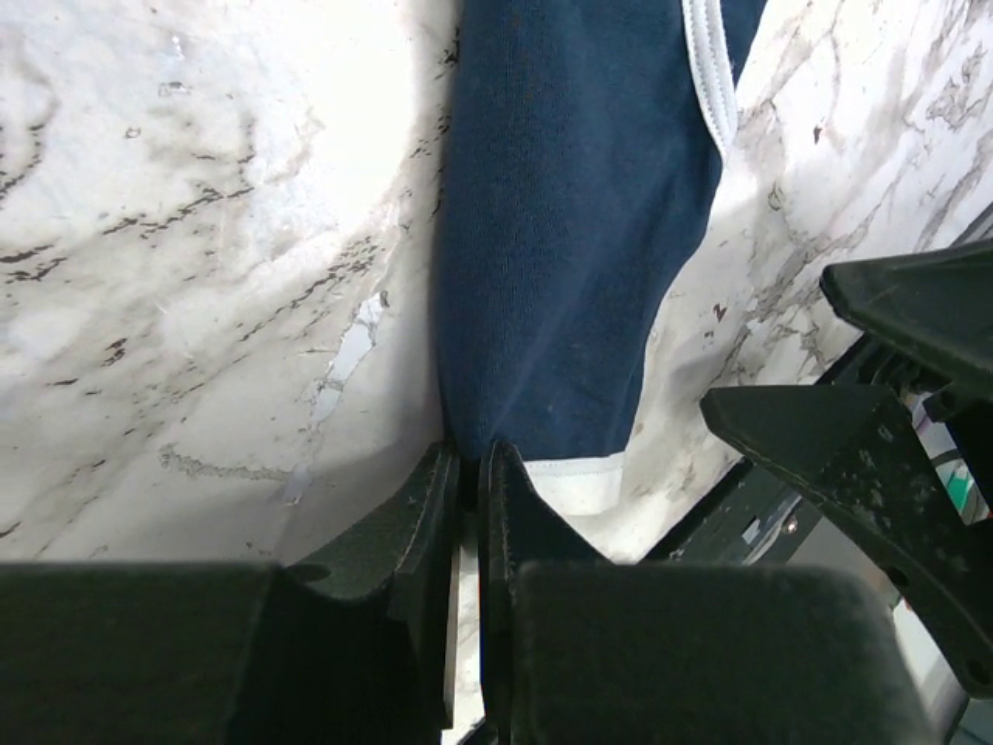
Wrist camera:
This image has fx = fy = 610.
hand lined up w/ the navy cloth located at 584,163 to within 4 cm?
no
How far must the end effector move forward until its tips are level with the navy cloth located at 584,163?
4.2 cm
